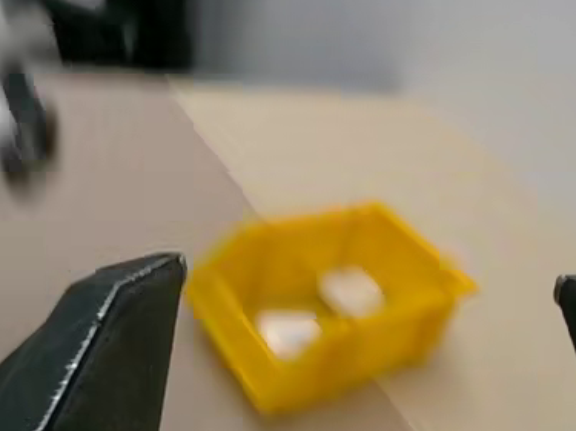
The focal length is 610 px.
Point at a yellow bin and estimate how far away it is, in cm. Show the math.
Pixel: (268, 267)
Edges: (213, 342), (435, 250)
Span in the image = √((435 - 213)² + (342 - 250)²) = 240 px
Physical span ≈ 17.6 cm
Distance = focal length · physical span / span in the image = 610 · 17.6 / 240 = 44.7 cm
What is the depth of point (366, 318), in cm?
36.7
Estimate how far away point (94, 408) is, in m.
0.06
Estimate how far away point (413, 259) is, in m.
0.47
